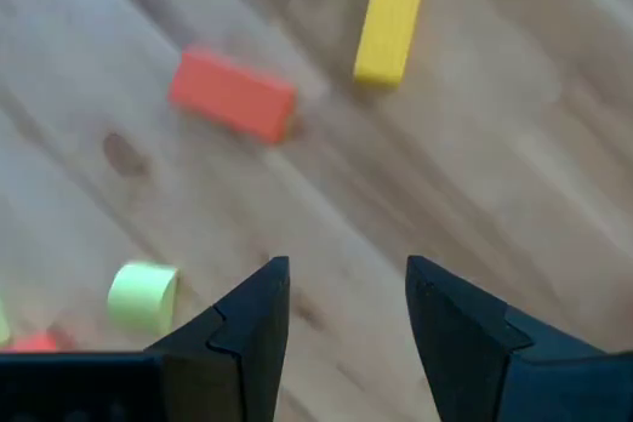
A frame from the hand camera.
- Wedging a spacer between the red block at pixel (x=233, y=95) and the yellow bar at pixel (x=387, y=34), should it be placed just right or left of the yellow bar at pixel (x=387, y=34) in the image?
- left
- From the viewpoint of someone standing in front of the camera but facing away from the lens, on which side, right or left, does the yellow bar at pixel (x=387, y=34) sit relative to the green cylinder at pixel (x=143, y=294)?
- right
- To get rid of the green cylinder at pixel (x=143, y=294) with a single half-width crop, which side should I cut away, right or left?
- left
